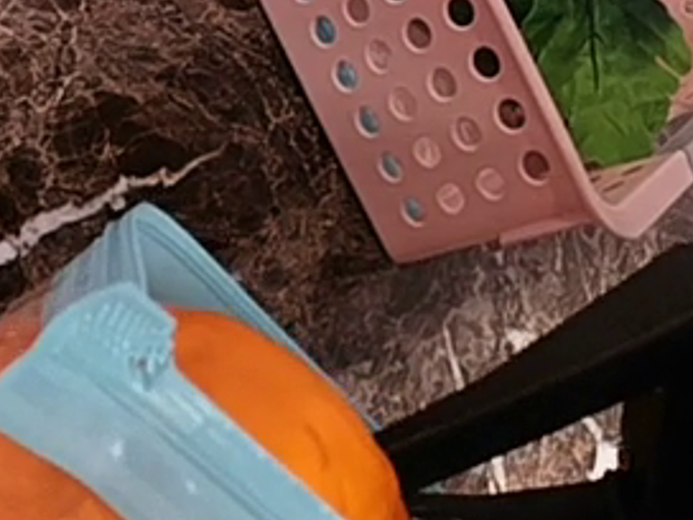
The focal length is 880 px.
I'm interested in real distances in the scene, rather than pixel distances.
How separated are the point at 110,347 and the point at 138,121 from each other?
0.154m

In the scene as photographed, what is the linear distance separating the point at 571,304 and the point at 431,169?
0.124 m

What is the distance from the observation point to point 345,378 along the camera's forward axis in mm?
256

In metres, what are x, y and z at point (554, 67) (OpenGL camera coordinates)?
(0.072, 0.068, -0.298)

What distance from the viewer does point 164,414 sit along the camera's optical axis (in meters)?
0.085

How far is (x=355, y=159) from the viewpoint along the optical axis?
10.35 inches

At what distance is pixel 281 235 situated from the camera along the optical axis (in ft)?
0.828

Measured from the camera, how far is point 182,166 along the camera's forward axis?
236 millimetres

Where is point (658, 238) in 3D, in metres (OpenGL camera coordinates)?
(0.148, 0.011, -0.398)

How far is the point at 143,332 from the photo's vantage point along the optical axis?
0.291 ft

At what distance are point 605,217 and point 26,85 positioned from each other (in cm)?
15.0

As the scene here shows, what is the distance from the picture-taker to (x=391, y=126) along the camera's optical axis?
247mm

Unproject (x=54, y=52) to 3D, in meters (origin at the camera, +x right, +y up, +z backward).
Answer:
(-0.077, 0.053, -0.217)

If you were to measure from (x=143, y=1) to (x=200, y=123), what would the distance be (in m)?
0.039

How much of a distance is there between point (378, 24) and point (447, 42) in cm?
2.3

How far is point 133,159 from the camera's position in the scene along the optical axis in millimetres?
226

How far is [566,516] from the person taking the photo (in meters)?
0.149
